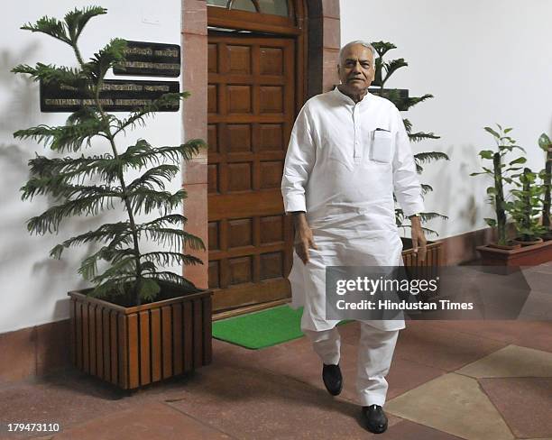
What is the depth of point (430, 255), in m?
5.777
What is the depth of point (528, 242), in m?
7.186
